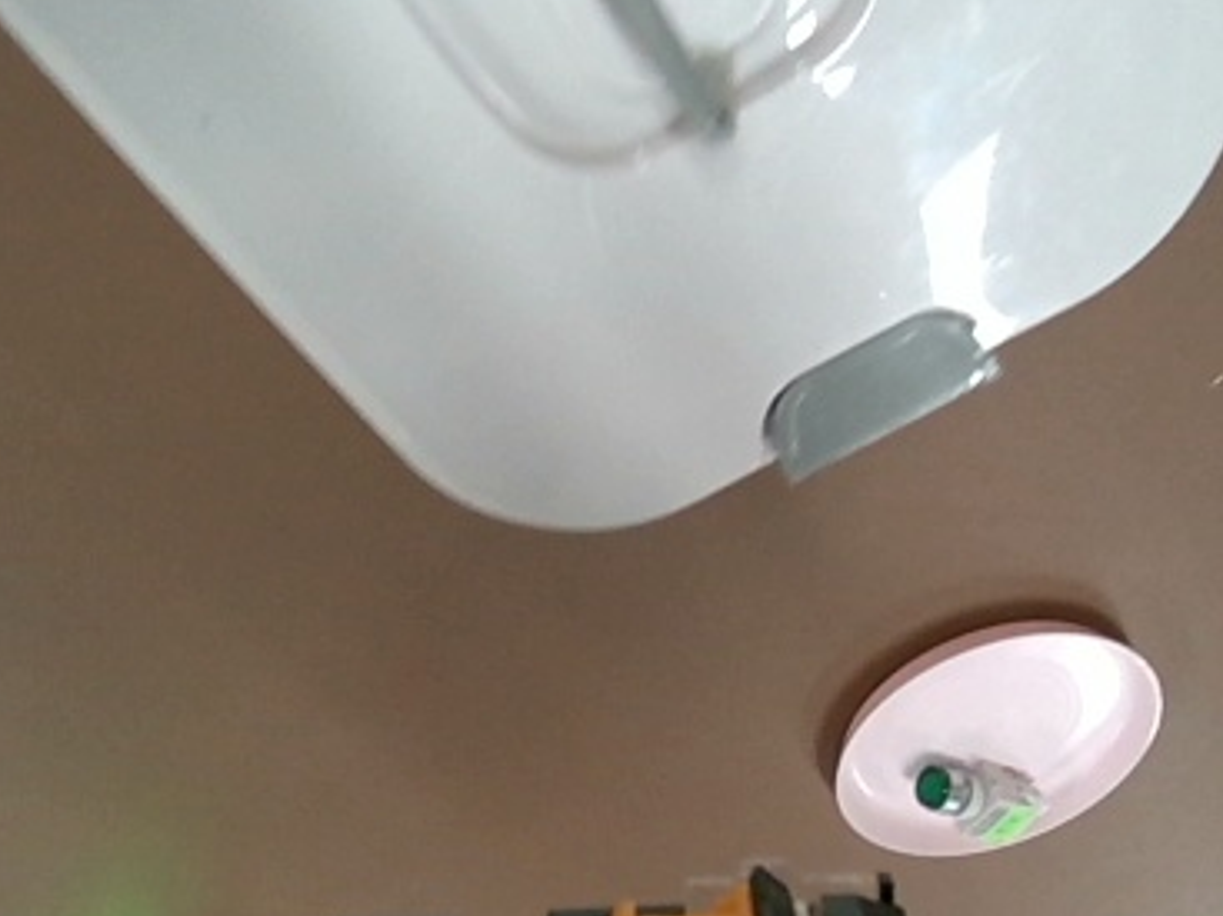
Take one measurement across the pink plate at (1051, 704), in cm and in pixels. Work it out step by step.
True size ≈ 18.3 cm
Edge pixels: (838, 790), (1157, 684)
Size in pixels = √((1157 - 838)² + (790 - 684)²) = 336 px
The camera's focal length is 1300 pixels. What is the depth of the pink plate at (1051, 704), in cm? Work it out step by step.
Depth = focal length × true size / size in pixels = 1300 × 18.3 / 336 = 70.8 cm
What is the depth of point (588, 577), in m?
0.586
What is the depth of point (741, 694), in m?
0.662
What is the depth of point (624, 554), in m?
0.580
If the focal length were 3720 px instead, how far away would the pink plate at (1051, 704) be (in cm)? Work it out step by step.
Depth = focal length × true size / size in pixels = 3720 × 18.3 / 336 = 202.6 cm
